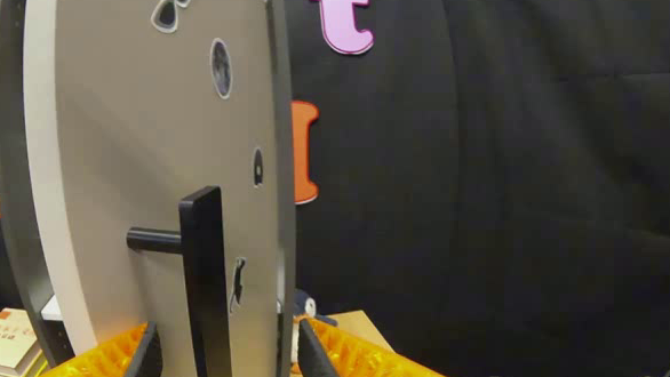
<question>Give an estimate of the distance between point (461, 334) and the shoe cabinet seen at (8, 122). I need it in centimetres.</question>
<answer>139.3 cm</answer>
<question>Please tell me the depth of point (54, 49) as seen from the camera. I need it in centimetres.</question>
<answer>8.8 cm</answer>
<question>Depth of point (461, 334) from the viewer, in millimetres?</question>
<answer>1185 mm</answer>
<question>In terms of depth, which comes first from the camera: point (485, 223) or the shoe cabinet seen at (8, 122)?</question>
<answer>the shoe cabinet seen at (8, 122)</answer>
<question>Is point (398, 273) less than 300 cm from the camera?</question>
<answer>yes</answer>
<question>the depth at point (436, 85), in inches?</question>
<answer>43.9 in</answer>
